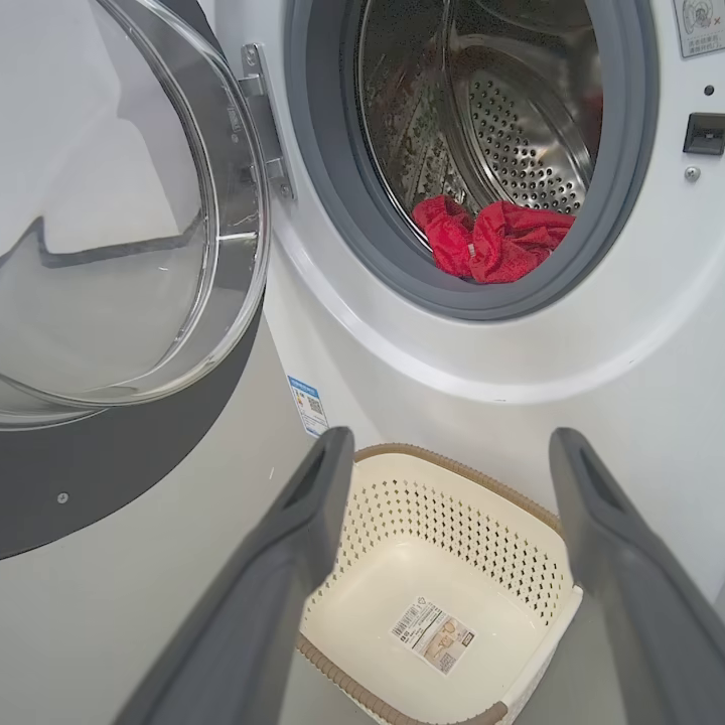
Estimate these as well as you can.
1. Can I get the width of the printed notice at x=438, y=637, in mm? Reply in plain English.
From the image, the width of the printed notice at x=438, y=637 is estimated at 53 mm.
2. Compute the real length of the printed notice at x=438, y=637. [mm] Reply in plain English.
The longest visible dimension of the printed notice at x=438, y=637 is 79 mm.
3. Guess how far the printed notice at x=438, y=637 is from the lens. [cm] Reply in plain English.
In camera coordinates, the printed notice at x=438, y=637 has a depth of 54.6 cm.
